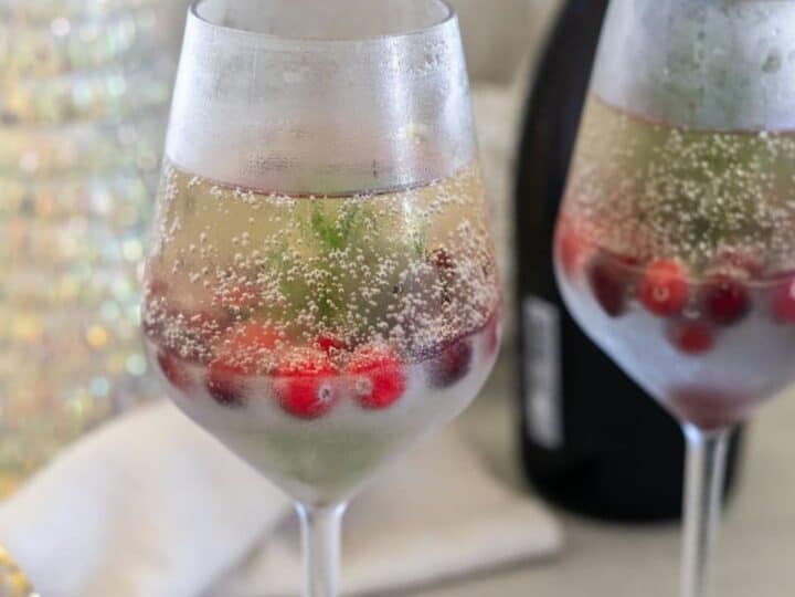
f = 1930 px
From the image, the width of the sparkling drink @ (321, 321) is estimated at 9 centimeters.
From the image, the width of the glass stem @ (320, 547) is estimated at 1 centimeter.
The depth of the sparkling drink @ (321, 321) is 46 centimeters.
